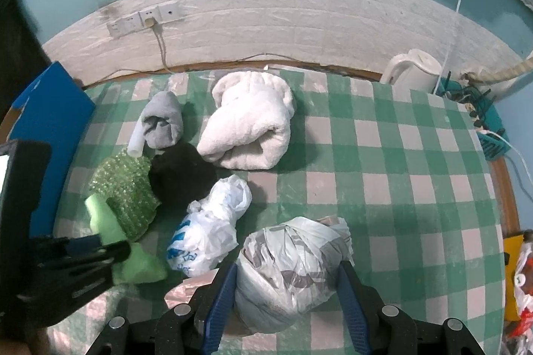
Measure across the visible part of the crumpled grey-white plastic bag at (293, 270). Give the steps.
Physical span ≈ 5.6 cm
Edges: (293, 218), (293, 323)
Apparent span = 323 − 218 = 105 px
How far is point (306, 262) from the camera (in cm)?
10.9
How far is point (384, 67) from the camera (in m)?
0.687
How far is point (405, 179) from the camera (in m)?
0.232
